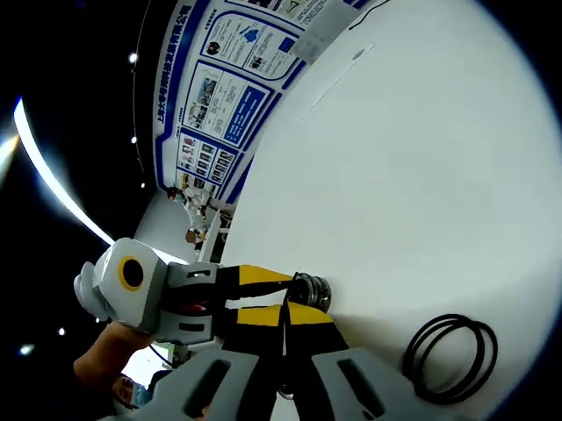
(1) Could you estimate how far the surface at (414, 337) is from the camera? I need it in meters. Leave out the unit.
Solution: 0.065
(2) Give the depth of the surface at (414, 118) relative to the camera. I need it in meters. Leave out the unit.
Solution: 0.112
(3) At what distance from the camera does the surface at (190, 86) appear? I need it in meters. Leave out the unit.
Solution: 1.739
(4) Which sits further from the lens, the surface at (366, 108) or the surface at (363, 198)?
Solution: surface at (366, 108)
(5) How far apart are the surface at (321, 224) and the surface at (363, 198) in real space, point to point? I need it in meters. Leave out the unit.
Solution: 0.055
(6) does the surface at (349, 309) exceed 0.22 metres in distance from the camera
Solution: no
